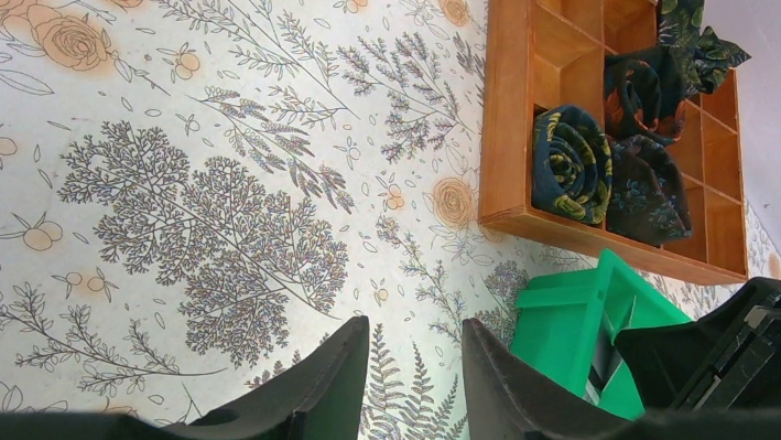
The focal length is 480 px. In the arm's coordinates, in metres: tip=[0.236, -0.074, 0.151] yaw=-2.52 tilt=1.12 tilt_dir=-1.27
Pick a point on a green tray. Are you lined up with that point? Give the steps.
Green tray: at (577, 302)
Spot straight below the gripper: (278, 335)
Gap right in the image ~ 0.184 m
Gap up in the image ~ 0.025 m
Image right, in the arm's axes = (cos(yaw), sin(yaw)) = (cos(-2.52), sin(-2.52)) = (-0.813, -0.582)
Image up, in the arm's axes = (-sin(yaw), cos(yaw)) = (0.582, -0.813)
Move = gap right * image right + gap up * image up = 0.184 * (-0.813, -0.582) + 0.025 * (0.582, -0.813) = (-0.135, -0.127) m
New position = tip + move = (0.236, -0.074) + (-0.135, -0.127) = (0.101, -0.201) m
Length of the move = sqrt((-0.135)**2 + (-0.127)**2) = 0.185 m
Lined up (within 0.02 m)? 0.185 >= 0.02, so no
